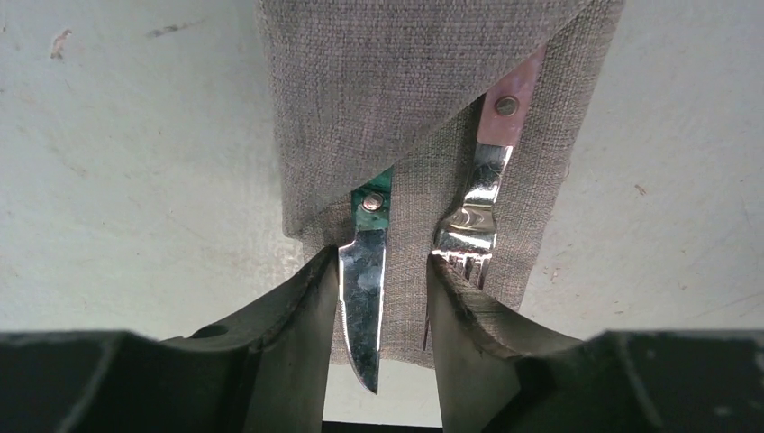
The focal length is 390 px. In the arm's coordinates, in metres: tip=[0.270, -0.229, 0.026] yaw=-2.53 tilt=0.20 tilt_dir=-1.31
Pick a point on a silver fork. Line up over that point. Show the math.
Silver fork: at (465, 234)
Spot straight below the gripper: (379, 264)
Gap right in the picture ≈ 0.031 m
Gap up in the picture ≈ 0.013 m
Picture right, in the arm's axes = (cos(yaw), sin(yaw)) = (cos(-2.53), sin(-2.53)) = (-0.819, -0.574)
Picture up, in the arm's axes = (-sin(yaw), cos(yaw)) = (0.574, -0.819)
Move = gap right × picture right + gap up × picture up = 0.031 × (-0.819, -0.574) + 0.013 × (0.574, -0.819) = (-0.018, -0.028) m
New position = tip + move = (0.270, -0.229) + (-0.018, -0.028) = (0.252, -0.257) m
Distance to move = √((-0.018)² + (-0.028)²) = 0.033 m
Lined up to begin with (within 0.02 m)? 0.033 ≥ 0.02, so no
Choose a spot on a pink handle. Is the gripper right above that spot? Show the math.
Pink handle: at (500, 128)
Spot straight below the gripper: (379, 264)
Gap right in the picture ≈ 0.035 m
Gap up in the picture ≈ 0.057 m
Picture right, in the arm's axes = (cos(yaw), sin(yaw)) = (cos(-2.53), sin(-2.53)) = (-0.819, -0.574)
Picture up, in the arm's axes = (-sin(yaw), cos(yaw)) = (0.574, -0.819)
Move = gap right × picture right + gap up × picture up = 0.035 × (-0.819, -0.574) + 0.057 × (0.574, -0.819) = (0.004, -0.067) m
New position = tip + move = (0.270, -0.229) + (0.004, -0.067) = (0.274, -0.296) m
Distance to move = √(0.004² + (-0.067)²) = 0.067 m
Lined up (within 0.02 m)? 0.067 ≥ 0.02, so no
